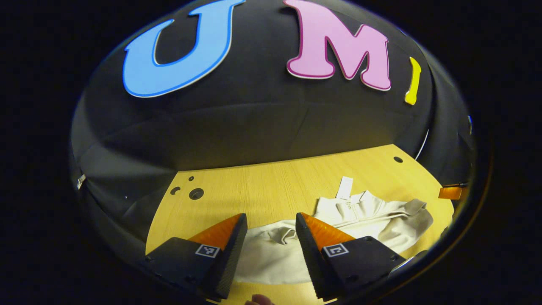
From where this photo was taken, how far away is pixel [380, 131] in millimetres? Leave out the unit. Answer: 404
Depth reading at pixel [352, 163] in millimetres? Leave out the unit. Answer: 431
I want to know how far pixel [204, 153] is from the camera. (in millimetres) Leave out the unit. Answer: 370
In terms of distance from the camera, by what margin does pixel [316, 169] exceed pixel [190, 242] in millimetres? Leave out the unit. Answer: 375
is pixel [201, 240] nearer to camera compared to pixel [190, 189]
Yes or no? Answer: Yes.
